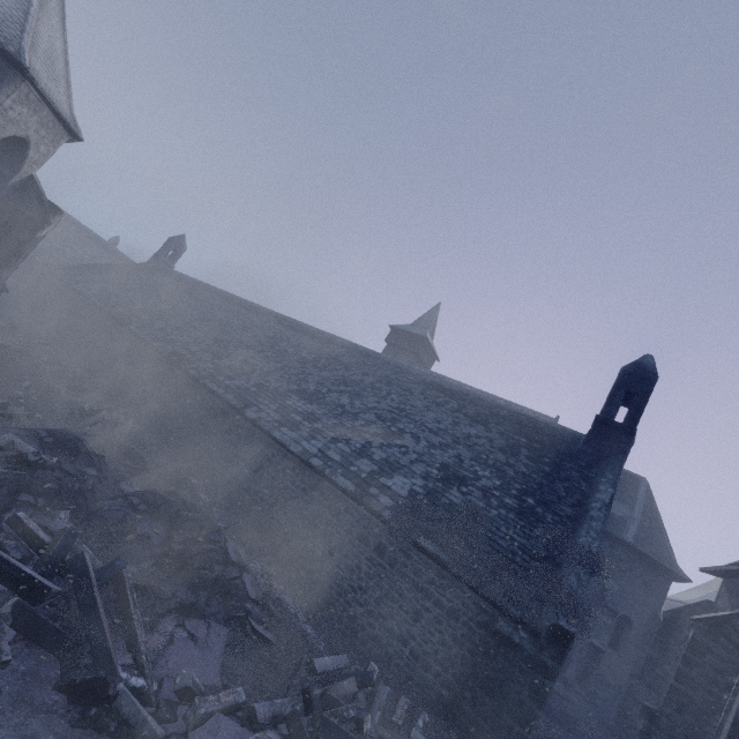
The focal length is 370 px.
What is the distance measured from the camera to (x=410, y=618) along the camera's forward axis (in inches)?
342

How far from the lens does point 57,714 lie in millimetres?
3977

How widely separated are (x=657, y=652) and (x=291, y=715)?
16944 mm

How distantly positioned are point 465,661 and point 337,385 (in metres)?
11.0

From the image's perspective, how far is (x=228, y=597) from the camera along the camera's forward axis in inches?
267

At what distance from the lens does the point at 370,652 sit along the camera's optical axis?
872cm

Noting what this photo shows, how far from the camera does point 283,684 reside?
5.78 m

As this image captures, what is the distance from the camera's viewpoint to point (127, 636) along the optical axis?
16.5 ft

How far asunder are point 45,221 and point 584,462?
19.5 m

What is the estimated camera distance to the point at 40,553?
5.42 meters

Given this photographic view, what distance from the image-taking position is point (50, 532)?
5801 mm

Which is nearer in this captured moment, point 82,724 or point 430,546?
point 82,724

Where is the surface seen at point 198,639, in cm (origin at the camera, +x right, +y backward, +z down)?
(-264, -568, 415)

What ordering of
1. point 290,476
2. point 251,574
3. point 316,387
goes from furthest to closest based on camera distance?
point 316,387 > point 290,476 > point 251,574

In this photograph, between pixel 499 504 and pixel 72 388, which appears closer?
pixel 499 504

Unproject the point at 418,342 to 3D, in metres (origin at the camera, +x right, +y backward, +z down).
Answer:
(4.47, -33.66, -2.47)

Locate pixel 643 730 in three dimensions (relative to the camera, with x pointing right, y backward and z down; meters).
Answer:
(7.72, -10.41, 10.16)

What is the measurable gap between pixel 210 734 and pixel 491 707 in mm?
5422

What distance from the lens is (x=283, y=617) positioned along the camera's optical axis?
24.7 ft

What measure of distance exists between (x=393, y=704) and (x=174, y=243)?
42520 millimetres

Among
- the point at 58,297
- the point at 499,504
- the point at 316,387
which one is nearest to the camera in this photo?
the point at 499,504

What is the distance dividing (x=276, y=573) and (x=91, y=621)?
529cm

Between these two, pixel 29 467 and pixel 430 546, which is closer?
pixel 29 467
